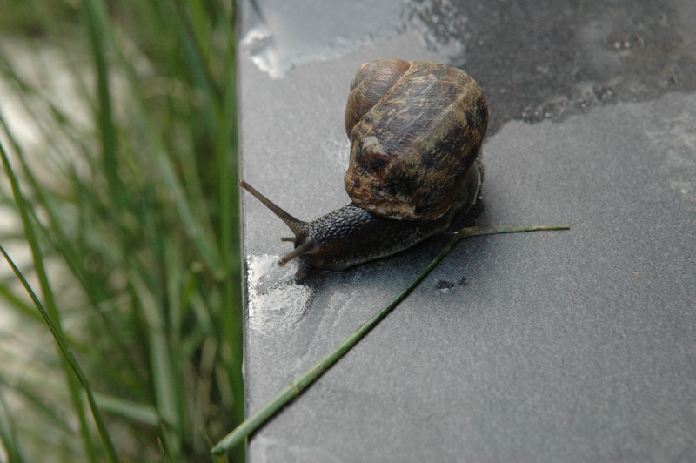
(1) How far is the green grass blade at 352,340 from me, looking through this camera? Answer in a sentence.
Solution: The green grass blade at 352,340 sits 7.7 inches from the camera.
